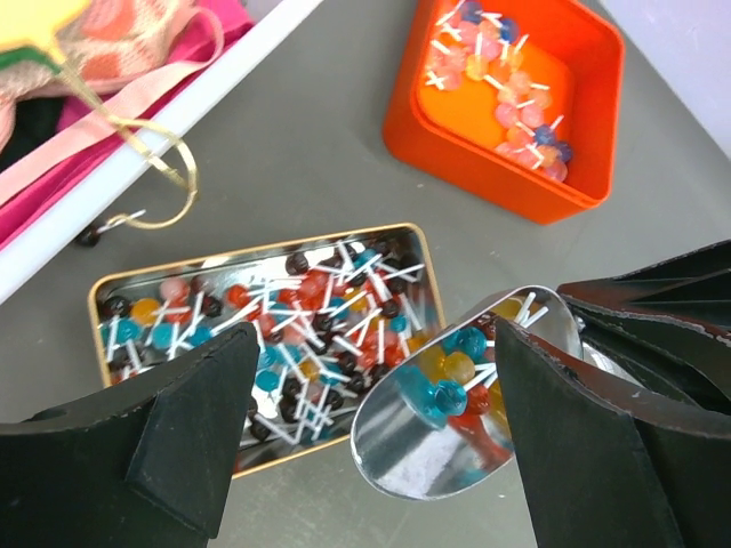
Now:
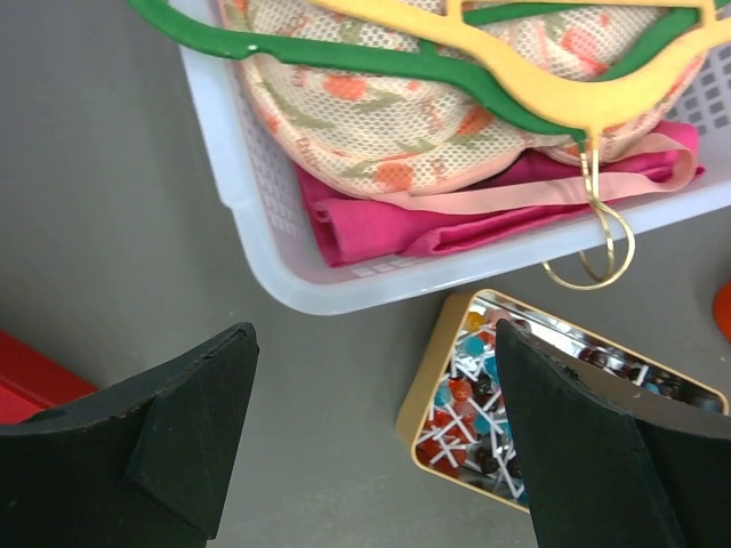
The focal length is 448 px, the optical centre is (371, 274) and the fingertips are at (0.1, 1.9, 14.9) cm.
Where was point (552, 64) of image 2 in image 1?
out of view
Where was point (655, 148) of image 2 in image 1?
[178, 27]
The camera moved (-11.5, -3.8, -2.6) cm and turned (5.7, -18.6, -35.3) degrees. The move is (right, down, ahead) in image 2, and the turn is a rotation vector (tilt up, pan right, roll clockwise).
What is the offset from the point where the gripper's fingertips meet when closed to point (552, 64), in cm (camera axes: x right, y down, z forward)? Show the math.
Match in image 1: out of view, so can't triangulate
Depth ~ 24.4 cm
Right of the camera ~ 10.0 cm
Down from the camera ~ -11.6 cm
From the fingertips = (right, down, depth) - fingertips = (10.0, -11.6, 24.4) - (0.1, 1.9, 14.9) = (9.9, -13.5, 9.5) cm
Would the fingertips close on that exact spot? no
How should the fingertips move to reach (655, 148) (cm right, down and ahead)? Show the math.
Match in image 1: (178, 27)
Lens distortion: small
With the camera's turn undone = (178, 27) rotated by (-5.7, 18.6, 35.3) degrees = (478, 68)
Shift in x = 478 - 655 = -177 px
Pixels from centre = 478 - 371 = 107 px
Depth = (focal length * move right - pixels from centre * move ahead) / shift = (448 * (-11.5) - 107 * (-2.6)) / (-177) = (-5152 - (-278.2)) / (-177) = -4873.8 / (-177) = 27.5 cm
Right of the camera ~ 17.7 cm
Down from the camera ~ -7.8 cm
From the fingertips = (right, down, depth) - fingertips = (17.7, -7.8, 27.5) - (0.1, 1.9, 14.9) = (17.6, -9.7, 12.6) cm
Would the fingertips close on that exact spot? no
